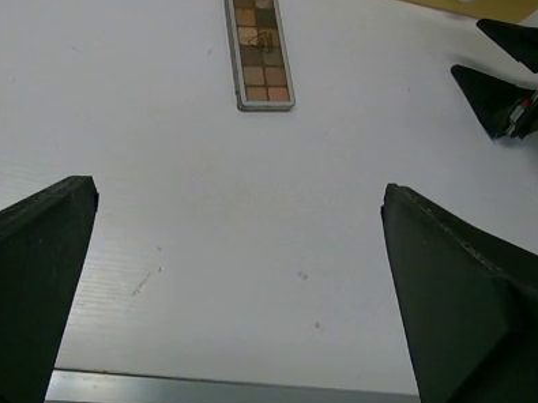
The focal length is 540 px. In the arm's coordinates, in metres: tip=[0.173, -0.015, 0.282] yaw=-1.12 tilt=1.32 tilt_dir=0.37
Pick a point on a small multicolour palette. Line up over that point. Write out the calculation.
Small multicolour palette: pixel (262, 74)
Going straight down, the gripper lands at: (134, 303)
Offset right in the image ≈ 0.093 m
Offset up in the image ≈ 0.204 m
Image right, in the arm's axes = (cos(yaw), sin(yaw)) = (cos(-1.12), sin(-1.12)) = (0.436, -0.900)
Image up, in the arm's axes = (-sin(yaw), cos(yaw)) = (0.900, 0.436)
Move = offset right × image right + offset up × image up = 0.093 × (0.436, -0.900) + 0.204 × (0.900, 0.436) = (0.224, 0.005) m
Target = tip + move = (0.173, -0.015) + (0.224, 0.005) = (0.397, -0.010) m
Length of the move = √(0.224² + 0.005²) = 0.224 m
Lined up before the move (within 0.02 m)? 0.224 ≥ 0.02, so no
